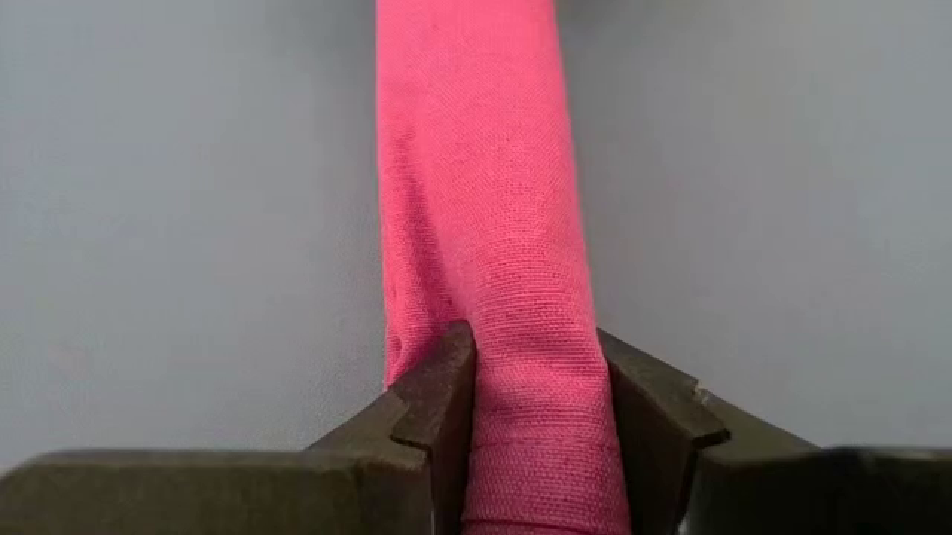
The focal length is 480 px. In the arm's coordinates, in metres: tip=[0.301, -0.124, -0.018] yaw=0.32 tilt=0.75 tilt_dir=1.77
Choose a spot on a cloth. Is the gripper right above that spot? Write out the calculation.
Cloth: pixel (481, 220)
Going straight down, the gripper lands at: (524, 356)
Offset right in the image ≈ -0.012 m
Offset up in the image ≈ 0.025 m
Image right, in the arm's axes = (cos(yaw), sin(yaw)) = (cos(0.32), sin(0.32)) = (0.949, 0.315)
Image up, in the arm's axes = (-sin(yaw), cos(yaw)) = (-0.315, 0.949)
Move = offset right · image right + offset up · image up = -0.012 · (0.949, 0.315) + 0.025 · (-0.315, 0.949) = (-0.019, 0.020) m
Goal = tip + move = (0.301, -0.124) + (-0.019, 0.020) = (0.282, -0.104) m
Length of the move = √((-0.019)² + 0.020²) = 0.028 m
Lined up (within 0.02 m)? 0.028 ≥ 0.02, so no
